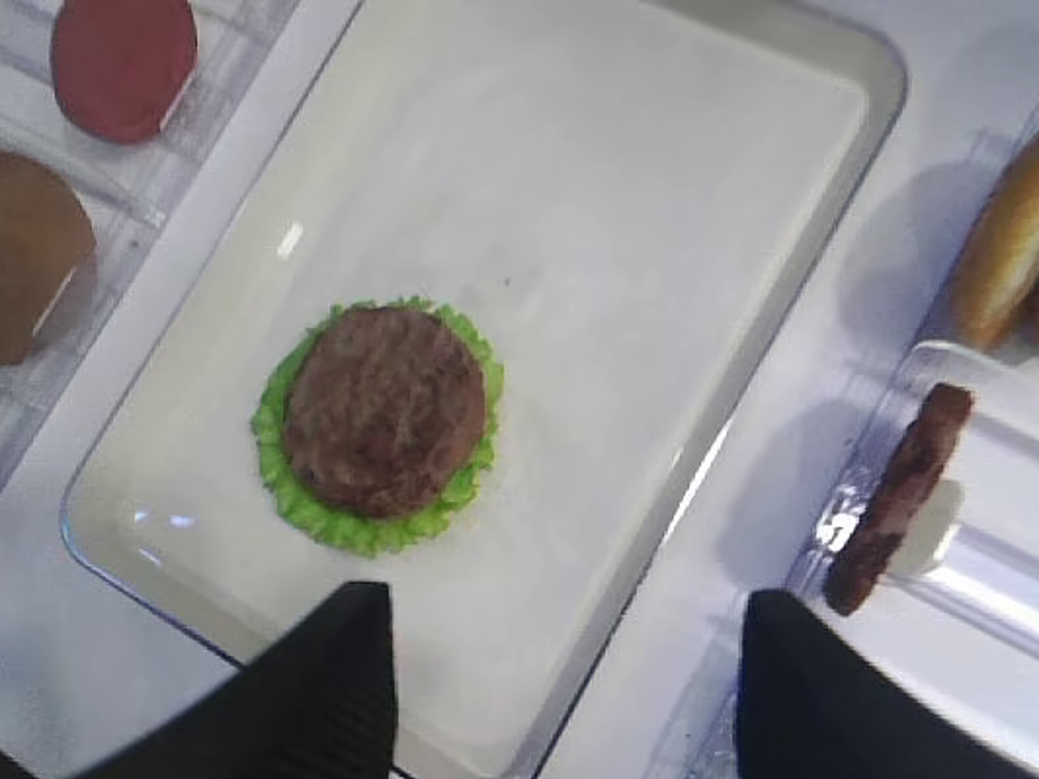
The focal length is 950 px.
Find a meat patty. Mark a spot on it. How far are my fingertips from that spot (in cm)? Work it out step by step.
Where the fingertips would meet: at (576, 634), depth ≈ 12.2 cm
Meat patty: at (385, 418), depth ≈ 40.1 cm
Ahead = object depth − fingertip depth = 40.1 − 12.2 = 27.9 cm
Right of the fingertips ≈ -8.1 cm
Down from the fingertips ≈ -3.4 cm
Straight-line distance = √(ahead² + right² + down²) = √(27.9² + (-8.1)² + (-3.4)²) = 29.3 cm
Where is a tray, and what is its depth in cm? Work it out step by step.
Position in the image: (567, 200)
Edges: (250, 197), (708, 446)
Size in the image = √((708 − 250)² + (446 − 197)²) = 521 px
Actual size ≈ 24.5 cm
Distance from the camera = focal length × actual size / size in the image = 950 × 24.5 / 521 = 44.7 cm
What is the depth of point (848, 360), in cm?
41.1
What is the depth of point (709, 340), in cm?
42.1
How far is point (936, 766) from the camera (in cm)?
7.8
